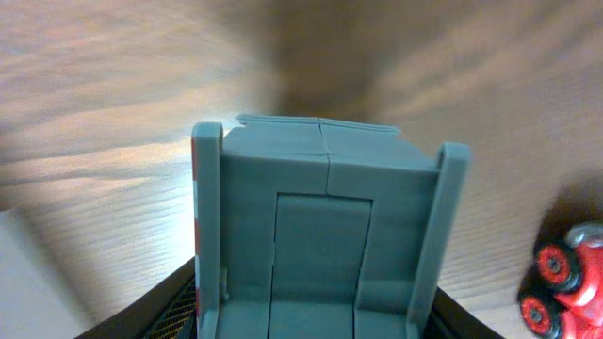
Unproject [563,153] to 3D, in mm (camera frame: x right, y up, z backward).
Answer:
(164, 9, -187)

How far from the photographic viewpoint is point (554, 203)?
0.199 metres

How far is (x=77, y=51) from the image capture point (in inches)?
6.53

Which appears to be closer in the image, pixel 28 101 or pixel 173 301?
pixel 173 301

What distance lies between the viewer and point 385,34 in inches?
6.45

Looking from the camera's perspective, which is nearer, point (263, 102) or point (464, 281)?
point (263, 102)

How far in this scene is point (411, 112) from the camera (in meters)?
0.178

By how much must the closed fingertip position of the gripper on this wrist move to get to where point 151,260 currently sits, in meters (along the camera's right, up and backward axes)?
(-0.103, -0.030, -0.118)

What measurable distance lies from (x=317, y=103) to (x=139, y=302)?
13.6 centimetres

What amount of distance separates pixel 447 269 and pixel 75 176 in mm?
257

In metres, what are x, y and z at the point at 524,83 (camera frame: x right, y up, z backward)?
(0.129, 0.048, -0.173)

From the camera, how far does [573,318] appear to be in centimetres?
18.8

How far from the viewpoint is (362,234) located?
64 millimetres

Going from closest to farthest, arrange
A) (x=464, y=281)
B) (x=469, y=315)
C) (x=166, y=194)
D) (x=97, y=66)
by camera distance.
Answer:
(x=469, y=315) < (x=97, y=66) < (x=166, y=194) < (x=464, y=281)

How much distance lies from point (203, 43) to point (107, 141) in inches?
3.31

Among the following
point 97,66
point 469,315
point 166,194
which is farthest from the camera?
point 166,194

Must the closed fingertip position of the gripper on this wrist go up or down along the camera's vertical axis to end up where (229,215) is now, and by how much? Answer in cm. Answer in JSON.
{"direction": "up", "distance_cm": 2.5}

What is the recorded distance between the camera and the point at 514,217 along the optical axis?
203 millimetres

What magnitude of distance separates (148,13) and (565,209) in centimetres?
28.1

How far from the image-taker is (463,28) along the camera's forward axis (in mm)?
163

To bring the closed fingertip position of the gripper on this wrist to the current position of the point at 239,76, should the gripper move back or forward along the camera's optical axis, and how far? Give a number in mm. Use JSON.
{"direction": "forward", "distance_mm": 76}

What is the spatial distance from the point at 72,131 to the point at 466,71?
233mm

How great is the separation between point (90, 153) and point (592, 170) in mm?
313

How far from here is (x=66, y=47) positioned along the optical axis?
0.542 ft

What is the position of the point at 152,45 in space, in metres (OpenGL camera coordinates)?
(-0.080, 0.067, -0.165)

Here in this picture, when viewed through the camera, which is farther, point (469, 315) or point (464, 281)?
point (464, 281)

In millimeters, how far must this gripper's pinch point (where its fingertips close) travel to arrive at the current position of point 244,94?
115
